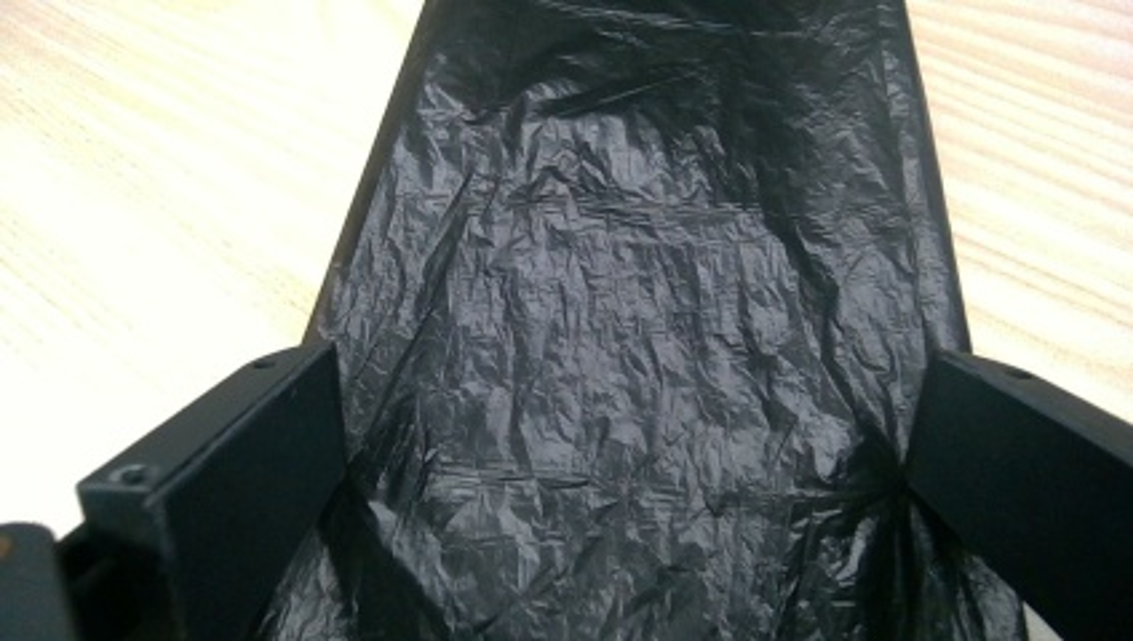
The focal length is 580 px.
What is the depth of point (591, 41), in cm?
13.3
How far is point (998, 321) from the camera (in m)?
0.108
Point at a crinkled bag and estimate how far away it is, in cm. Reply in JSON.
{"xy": [642, 332], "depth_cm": 9.5}
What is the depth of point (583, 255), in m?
0.101
